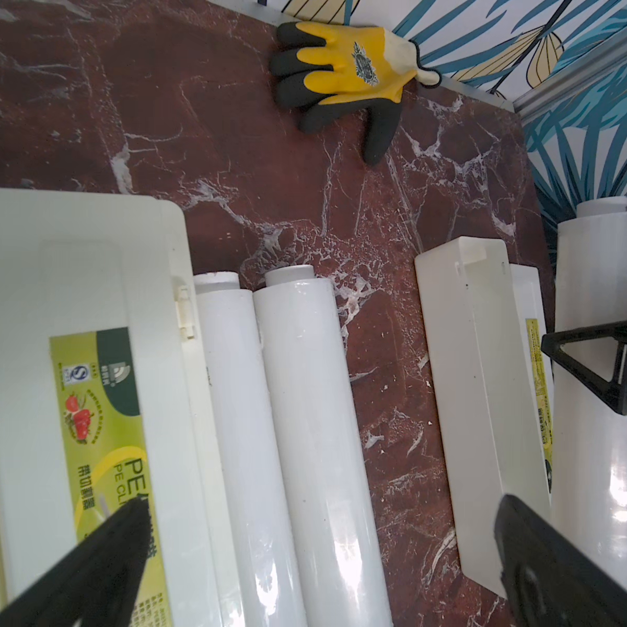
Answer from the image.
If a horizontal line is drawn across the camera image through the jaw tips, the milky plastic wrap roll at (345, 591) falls below it.
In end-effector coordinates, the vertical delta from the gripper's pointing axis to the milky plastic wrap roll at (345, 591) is 189 millimeters down.
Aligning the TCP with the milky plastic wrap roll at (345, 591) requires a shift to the right.
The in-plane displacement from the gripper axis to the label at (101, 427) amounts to 97 millimeters to the left and 24 millimeters down.
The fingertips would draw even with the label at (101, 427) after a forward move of 54 millimeters.
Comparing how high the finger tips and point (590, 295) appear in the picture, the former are lower.
